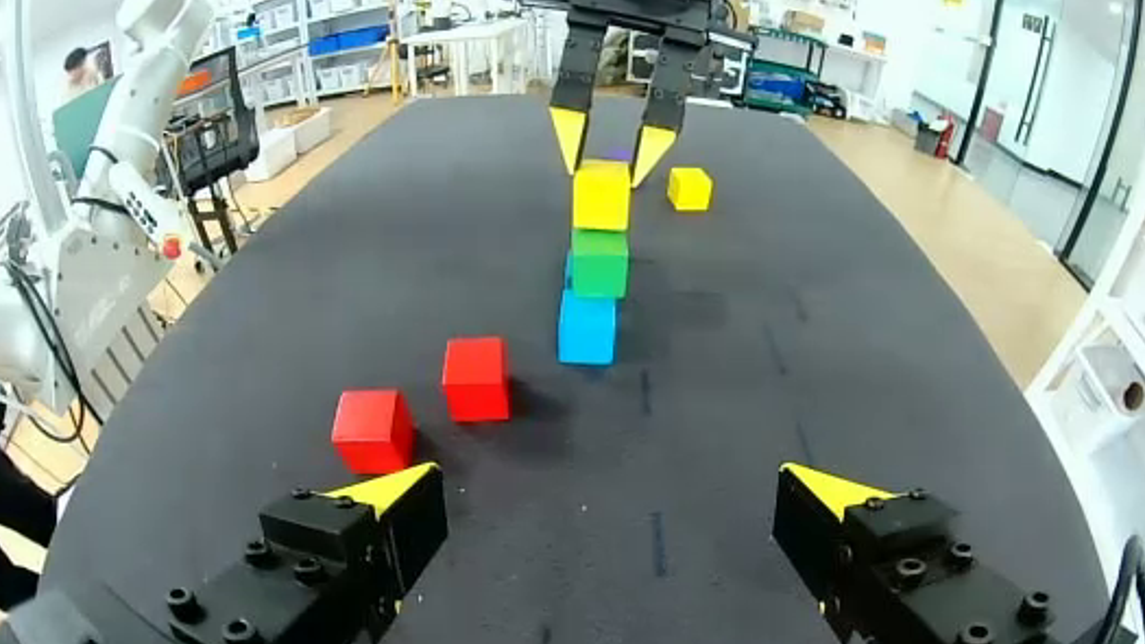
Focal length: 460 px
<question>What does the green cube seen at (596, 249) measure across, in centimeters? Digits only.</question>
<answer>2.9</answer>
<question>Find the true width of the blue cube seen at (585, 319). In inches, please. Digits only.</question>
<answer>1.2</answer>
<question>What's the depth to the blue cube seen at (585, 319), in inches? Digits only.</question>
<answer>9.7</answer>
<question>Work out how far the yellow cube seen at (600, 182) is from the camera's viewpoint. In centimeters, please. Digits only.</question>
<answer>23.8</answer>
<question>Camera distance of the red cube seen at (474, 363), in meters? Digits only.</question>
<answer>0.214</answer>
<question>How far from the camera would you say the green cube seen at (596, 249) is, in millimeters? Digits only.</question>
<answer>243</answer>
